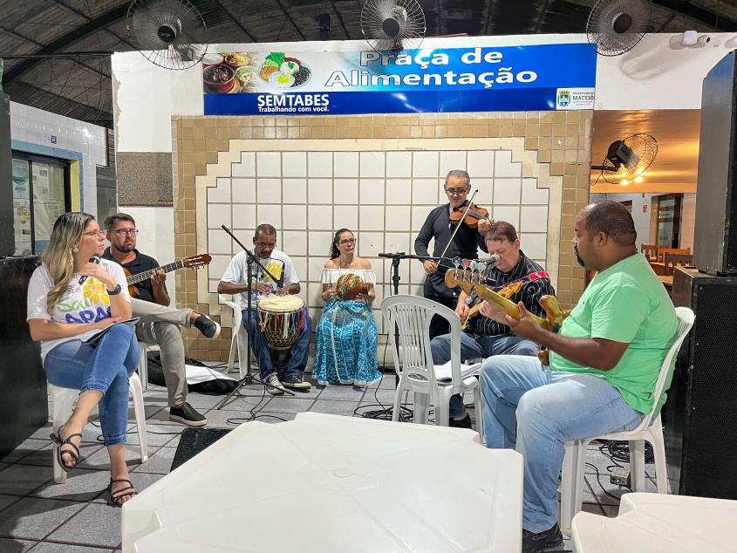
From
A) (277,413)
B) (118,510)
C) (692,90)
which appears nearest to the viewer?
(118,510)

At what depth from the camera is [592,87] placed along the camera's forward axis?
4.30 metres

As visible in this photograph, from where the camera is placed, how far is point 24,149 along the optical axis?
293 inches

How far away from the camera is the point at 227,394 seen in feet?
12.9

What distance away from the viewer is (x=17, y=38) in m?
7.63

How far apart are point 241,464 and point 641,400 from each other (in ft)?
5.07

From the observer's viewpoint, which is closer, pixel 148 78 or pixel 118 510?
pixel 118 510

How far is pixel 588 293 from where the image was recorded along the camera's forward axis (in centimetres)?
203

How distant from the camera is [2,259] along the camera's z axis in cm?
285

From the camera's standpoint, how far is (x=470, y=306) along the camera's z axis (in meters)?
3.22

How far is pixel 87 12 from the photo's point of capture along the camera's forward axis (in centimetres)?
756

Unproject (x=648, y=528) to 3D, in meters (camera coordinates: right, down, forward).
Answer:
(0.48, 0.43, 0.89)

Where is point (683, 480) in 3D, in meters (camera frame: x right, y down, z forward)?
(1.26, 0.82, 2.09)

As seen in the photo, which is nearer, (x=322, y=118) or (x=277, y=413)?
(x=277, y=413)

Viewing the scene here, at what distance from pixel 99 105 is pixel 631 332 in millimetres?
11693

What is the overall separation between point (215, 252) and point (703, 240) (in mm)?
3852

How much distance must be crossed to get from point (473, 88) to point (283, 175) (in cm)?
182

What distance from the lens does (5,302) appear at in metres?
2.82

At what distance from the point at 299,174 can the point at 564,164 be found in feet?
7.54

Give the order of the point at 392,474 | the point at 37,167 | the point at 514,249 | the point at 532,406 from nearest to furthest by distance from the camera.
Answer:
1. the point at 392,474
2. the point at 532,406
3. the point at 514,249
4. the point at 37,167

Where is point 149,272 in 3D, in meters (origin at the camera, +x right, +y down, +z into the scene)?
(-1.50, -0.03, 3.58)

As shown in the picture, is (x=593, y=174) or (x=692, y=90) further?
(x=593, y=174)

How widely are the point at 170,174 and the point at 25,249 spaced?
16.3ft
